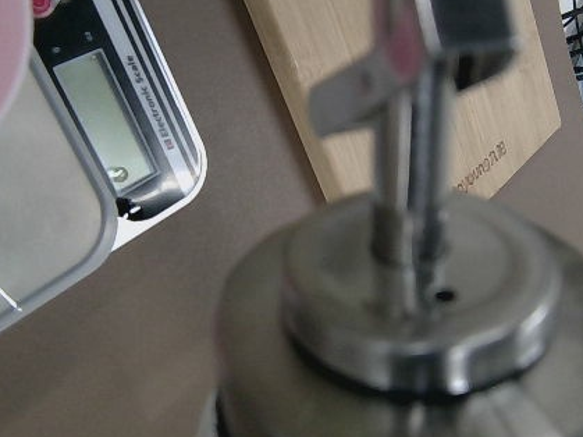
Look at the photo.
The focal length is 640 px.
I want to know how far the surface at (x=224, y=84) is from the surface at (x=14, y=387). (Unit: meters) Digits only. 0.159
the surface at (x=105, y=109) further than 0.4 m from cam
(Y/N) N
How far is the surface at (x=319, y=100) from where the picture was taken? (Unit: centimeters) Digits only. 13.2
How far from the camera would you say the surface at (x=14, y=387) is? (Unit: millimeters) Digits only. 256
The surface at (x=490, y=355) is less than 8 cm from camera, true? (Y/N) N
